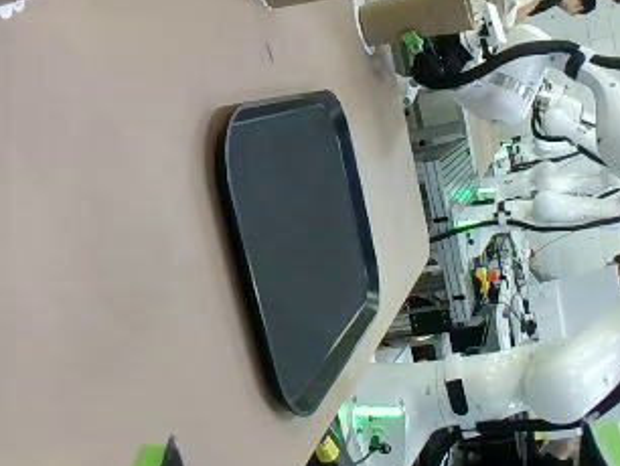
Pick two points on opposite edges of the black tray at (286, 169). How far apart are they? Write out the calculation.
Real span: about 27.3 cm
Edges: (271, 102), (332, 381)
Apparent span = sqrt((332 - 271)^2 + (381 - 102)^2) = 286 px
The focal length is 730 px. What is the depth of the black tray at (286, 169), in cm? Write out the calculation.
Depth = focal length * real span / apparent span = 730 * 27.3 / 286 = 69.7 cm
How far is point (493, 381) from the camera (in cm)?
105.7
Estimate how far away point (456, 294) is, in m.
3.585
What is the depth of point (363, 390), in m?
1.119
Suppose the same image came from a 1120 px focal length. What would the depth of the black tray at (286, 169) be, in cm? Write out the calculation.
Depth = focal length * real span / apparent span = 1120 * 27.3 / 286 = 106.9 cm
